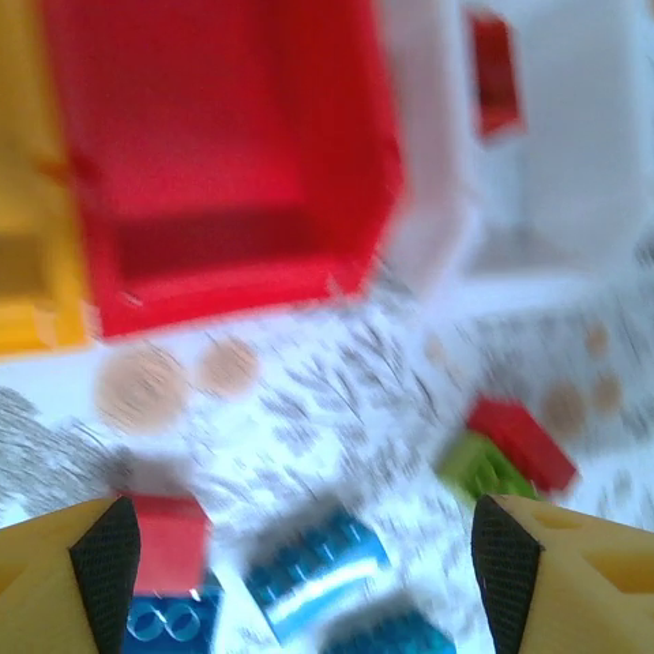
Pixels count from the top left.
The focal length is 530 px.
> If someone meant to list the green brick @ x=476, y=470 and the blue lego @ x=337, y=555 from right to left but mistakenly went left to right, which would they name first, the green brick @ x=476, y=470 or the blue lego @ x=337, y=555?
the blue lego
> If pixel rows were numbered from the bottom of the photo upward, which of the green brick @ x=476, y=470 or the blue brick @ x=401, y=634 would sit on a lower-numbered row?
the blue brick
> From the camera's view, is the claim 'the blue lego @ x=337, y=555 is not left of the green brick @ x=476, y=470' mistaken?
yes
